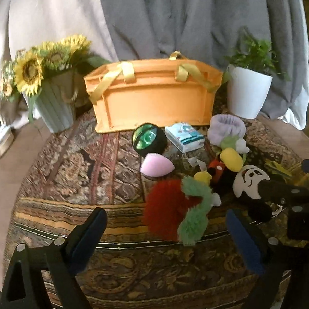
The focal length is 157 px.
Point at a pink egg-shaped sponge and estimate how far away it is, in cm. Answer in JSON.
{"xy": [157, 165], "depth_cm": 24.0}
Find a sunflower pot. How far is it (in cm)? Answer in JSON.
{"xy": [53, 106], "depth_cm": 30.8}
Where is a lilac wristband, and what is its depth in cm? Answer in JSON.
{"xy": [227, 128], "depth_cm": 28.3}
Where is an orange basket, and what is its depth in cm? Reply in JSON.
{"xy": [153, 99], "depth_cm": 31.3}
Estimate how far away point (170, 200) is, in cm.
16.0
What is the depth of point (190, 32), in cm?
33.2
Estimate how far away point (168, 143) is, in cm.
31.9
